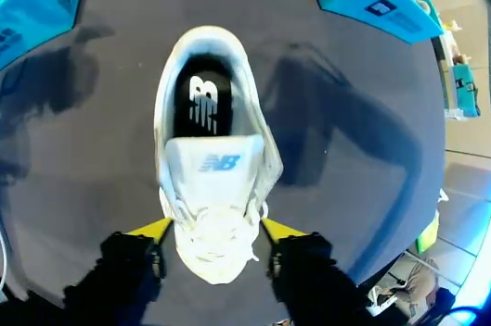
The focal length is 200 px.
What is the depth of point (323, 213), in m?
0.28
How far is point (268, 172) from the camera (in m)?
0.13
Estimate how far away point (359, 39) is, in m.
0.25
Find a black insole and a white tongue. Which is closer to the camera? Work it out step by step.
Black insole: at (199, 106), depth ≈ 19.0 cm
White tongue: at (213, 169), depth ≈ 12.6 cm
Compare the depths: 12.6 < 19.0
Closer to the camera: white tongue
